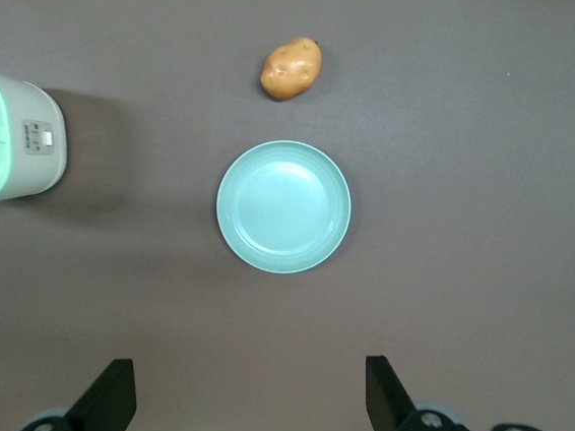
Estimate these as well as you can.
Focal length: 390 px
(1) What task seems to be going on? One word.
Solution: Pick-and-place
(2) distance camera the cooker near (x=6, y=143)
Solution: 0.430 m
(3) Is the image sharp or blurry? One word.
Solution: Sharp
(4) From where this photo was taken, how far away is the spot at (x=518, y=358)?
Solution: 0.645 m
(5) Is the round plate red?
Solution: No, the round plate is light turquoise.
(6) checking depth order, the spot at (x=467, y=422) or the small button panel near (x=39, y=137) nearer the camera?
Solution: The small button panel near (x=39, y=137)
